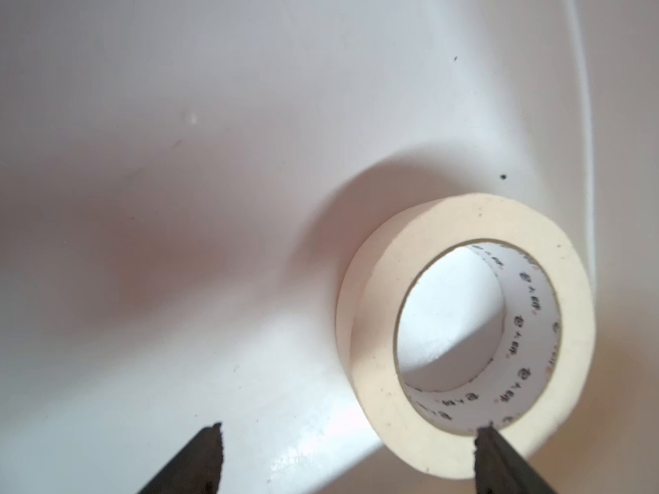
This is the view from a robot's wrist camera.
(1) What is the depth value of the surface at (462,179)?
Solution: That's 167 mm.
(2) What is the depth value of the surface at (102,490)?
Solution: That's 148 mm.
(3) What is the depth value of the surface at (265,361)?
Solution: That's 158 mm.
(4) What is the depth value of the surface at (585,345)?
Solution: That's 144 mm.
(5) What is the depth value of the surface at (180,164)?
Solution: That's 148 mm.
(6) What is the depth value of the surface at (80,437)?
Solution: That's 146 mm.
